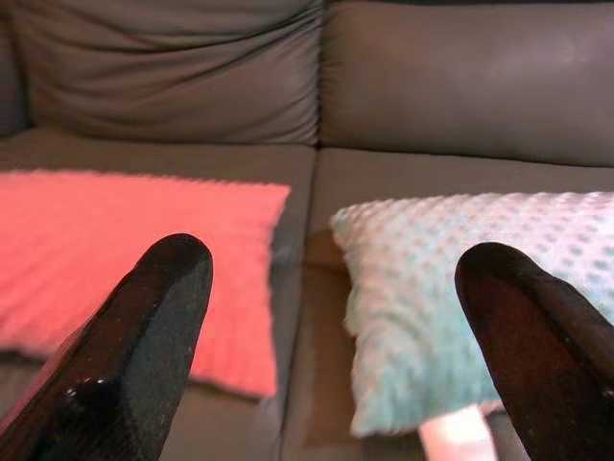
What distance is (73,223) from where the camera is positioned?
0.38 m

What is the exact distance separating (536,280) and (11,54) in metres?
1.01

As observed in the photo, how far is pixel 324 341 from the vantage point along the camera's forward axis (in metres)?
0.41

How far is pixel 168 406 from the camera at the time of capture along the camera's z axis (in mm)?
75

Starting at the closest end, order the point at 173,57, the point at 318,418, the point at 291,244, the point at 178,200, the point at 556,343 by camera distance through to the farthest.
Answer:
the point at 556,343
the point at 318,418
the point at 178,200
the point at 291,244
the point at 173,57

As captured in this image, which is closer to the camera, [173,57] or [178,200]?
[178,200]

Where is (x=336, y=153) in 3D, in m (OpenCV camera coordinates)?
(0.050, -0.153, 0.762)

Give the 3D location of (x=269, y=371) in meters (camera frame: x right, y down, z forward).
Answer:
(-0.036, 0.121, 0.338)

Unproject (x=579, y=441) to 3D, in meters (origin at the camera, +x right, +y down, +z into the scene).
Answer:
(0.043, 0.033, 0.062)

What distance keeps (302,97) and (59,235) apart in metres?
0.51

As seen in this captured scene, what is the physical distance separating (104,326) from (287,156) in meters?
0.69

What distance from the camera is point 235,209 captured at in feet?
1.37

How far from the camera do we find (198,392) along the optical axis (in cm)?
35.5

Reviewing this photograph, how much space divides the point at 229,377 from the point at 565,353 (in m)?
0.31

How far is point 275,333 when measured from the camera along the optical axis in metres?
0.41

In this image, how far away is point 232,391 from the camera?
0.35 metres

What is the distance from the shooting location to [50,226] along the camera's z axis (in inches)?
14.73

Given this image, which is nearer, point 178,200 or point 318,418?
point 318,418

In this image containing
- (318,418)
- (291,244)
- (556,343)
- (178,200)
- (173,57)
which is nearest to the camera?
(556,343)

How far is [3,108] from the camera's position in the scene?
0.77m

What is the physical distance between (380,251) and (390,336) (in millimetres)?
89

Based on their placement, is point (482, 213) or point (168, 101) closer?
point (482, 213)
